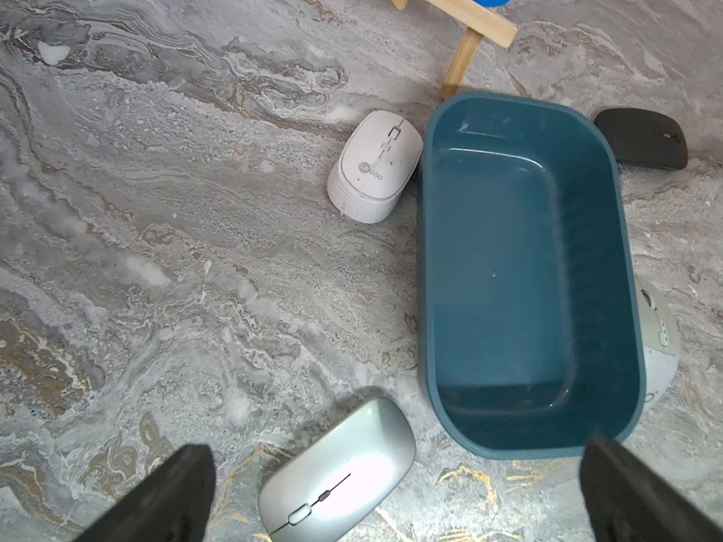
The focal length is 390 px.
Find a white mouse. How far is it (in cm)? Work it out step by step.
Position in the image: (378, 159)
Opposite edges: (347, 216), (402, 116)
Size in pixels = √((402 - 347)² + (216 - 116)²) = 114 px
Physical size ≈ 9.3 cm
Depth = focal length · physical size / size in pixels = 390 · 9.3 / 114 = 31.8 cm
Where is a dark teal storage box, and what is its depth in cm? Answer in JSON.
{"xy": [530, 330], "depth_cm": 32.9}
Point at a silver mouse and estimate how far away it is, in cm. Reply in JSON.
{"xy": [335, 482], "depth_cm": 25.7}
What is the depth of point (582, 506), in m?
0.307
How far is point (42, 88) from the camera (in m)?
0.290
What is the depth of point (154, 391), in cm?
26.1
